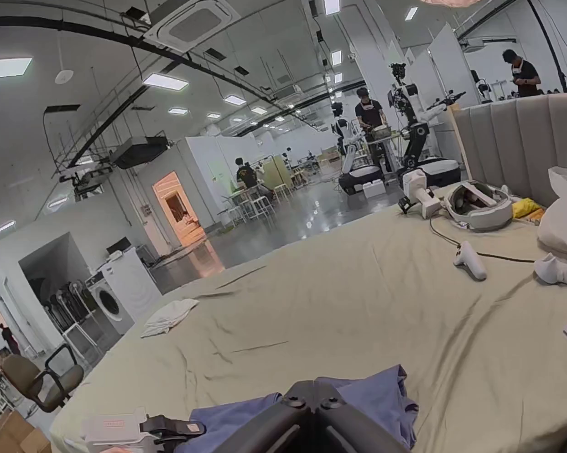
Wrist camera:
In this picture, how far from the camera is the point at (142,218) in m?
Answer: 7.76
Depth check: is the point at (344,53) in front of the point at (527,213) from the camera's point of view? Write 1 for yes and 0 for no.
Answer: 0
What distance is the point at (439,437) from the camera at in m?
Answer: 0.21
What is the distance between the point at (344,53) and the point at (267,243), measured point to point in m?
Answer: 6.19
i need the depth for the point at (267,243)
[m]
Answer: 3.76
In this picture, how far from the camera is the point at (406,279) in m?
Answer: 0.60
